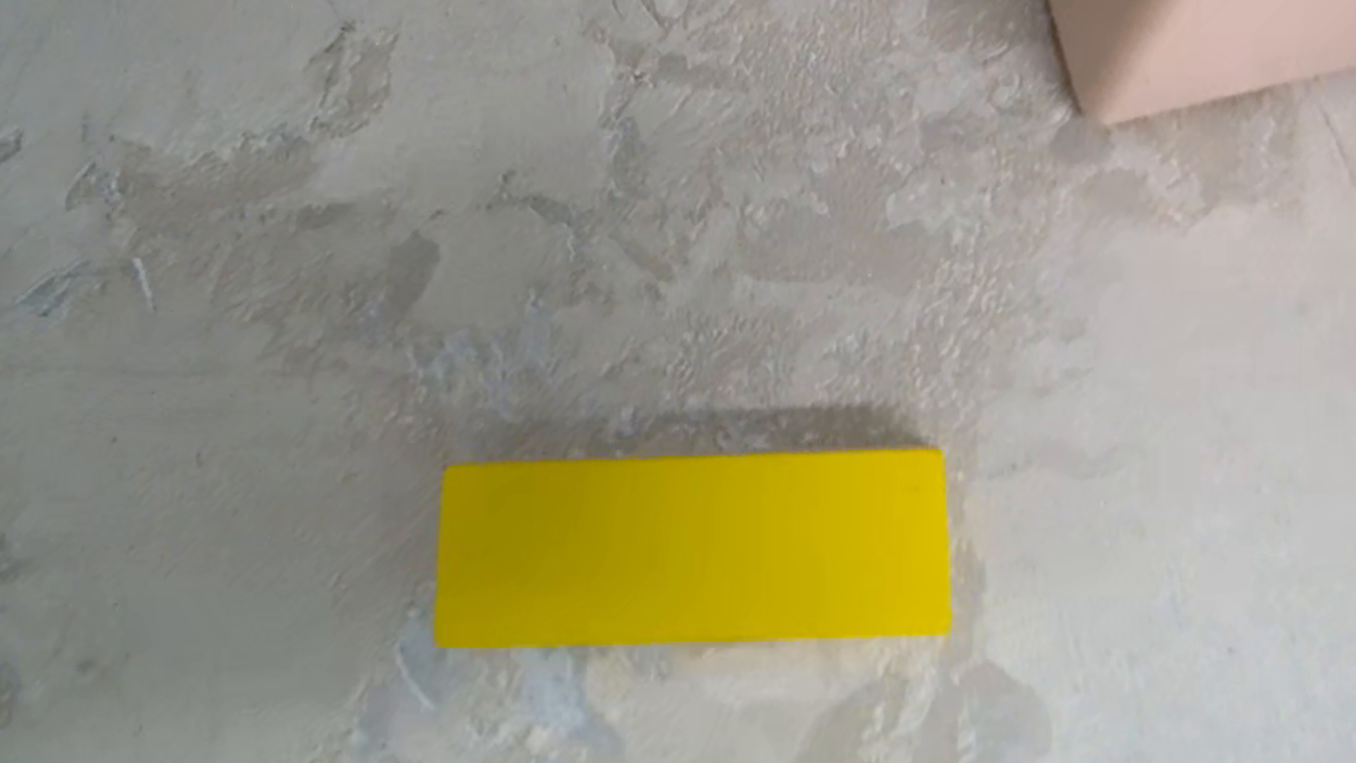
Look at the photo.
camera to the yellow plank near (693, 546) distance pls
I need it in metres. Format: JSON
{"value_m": 0.188}
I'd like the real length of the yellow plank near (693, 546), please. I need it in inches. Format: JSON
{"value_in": 3.6}
